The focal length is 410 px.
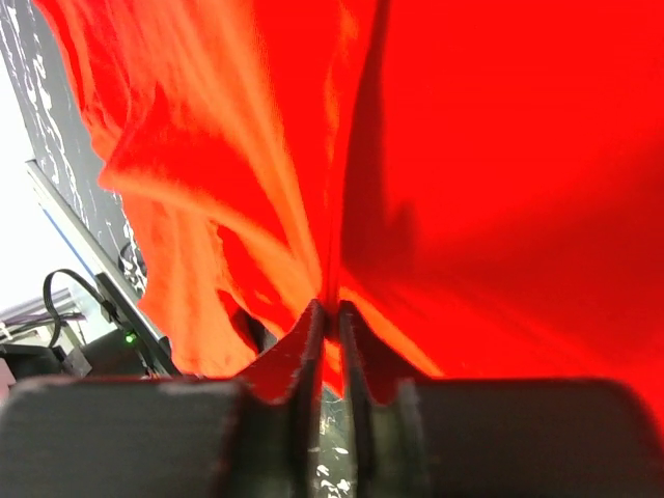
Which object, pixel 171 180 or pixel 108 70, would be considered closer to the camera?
pixel 171 180

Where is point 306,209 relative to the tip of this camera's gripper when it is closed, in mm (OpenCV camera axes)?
(-9, -36, 5)

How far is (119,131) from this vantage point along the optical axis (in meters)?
0.263

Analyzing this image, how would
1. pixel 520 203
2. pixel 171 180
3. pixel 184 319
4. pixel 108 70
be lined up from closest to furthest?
pixel 520 203, pixel 171 180, pixel 108 70, pixel 184 319

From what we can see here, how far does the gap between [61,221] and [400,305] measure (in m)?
0.543

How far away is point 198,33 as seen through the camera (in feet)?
0.544

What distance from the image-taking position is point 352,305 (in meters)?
0.136

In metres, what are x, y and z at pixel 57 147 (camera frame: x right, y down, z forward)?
(-0.277, -0.105, 0.399)

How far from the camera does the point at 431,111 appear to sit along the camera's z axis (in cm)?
11.5

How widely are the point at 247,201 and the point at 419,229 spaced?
8.6 cm

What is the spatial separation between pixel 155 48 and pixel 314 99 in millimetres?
110

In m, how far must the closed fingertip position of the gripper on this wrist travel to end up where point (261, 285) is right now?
0.073

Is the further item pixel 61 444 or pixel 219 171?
pixel 219 171

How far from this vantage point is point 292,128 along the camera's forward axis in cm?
14.6

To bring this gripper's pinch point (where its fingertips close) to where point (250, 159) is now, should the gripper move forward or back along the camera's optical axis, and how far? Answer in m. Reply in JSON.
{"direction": "forward", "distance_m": 0.024}

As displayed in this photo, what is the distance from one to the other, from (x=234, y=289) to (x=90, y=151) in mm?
214

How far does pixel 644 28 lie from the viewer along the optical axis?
80 mm

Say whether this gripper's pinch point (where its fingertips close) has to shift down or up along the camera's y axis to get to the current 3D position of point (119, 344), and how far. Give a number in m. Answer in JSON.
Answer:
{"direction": "down", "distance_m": 0.080}

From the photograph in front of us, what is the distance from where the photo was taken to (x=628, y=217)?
0.093 m

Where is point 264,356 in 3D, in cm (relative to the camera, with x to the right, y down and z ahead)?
(-1.6, 2.3, 9.2)

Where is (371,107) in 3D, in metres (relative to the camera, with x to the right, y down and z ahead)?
(0.011, -0.046, 0.127)

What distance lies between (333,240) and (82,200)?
0.380 m

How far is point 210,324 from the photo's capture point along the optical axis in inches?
10.70

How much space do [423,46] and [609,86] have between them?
0.152ft

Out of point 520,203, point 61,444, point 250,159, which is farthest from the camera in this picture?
point 250,159

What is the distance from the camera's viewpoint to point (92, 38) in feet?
0.797

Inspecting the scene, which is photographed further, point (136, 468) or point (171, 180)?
point (171, 180)
